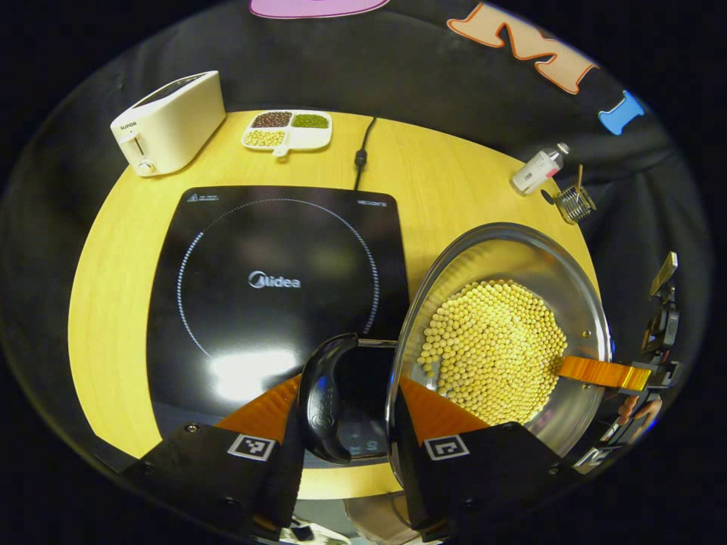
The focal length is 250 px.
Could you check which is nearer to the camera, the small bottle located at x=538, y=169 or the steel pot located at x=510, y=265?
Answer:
The steel pot
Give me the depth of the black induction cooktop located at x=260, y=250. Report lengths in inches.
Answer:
8.5 in
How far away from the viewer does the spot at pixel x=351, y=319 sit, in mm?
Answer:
209 mm
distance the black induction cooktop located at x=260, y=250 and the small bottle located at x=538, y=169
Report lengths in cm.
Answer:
52.9 cm
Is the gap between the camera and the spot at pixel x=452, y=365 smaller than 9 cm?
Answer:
Nope
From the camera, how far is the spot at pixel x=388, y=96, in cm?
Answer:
35.4 cm
